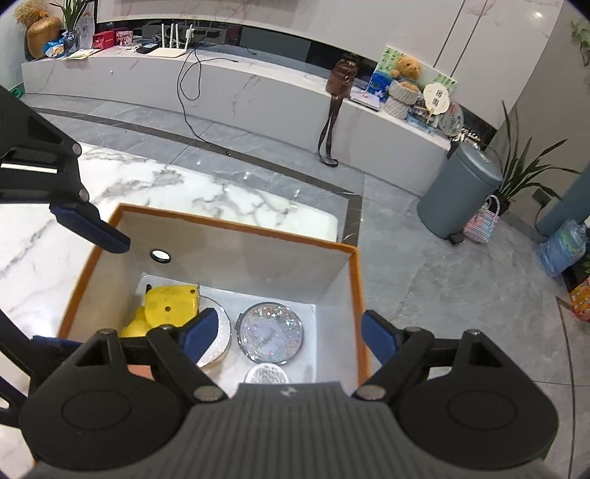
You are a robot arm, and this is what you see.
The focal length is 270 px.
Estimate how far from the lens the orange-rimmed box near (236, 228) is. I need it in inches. ~8.9 in
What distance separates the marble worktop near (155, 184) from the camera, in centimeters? ~38.4 cm
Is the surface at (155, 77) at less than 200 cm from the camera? yes
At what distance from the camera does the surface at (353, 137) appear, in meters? ~1.175 m
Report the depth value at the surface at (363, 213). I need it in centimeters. ~110.8 cm
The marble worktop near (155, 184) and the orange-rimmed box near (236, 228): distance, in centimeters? ~24.1 cm
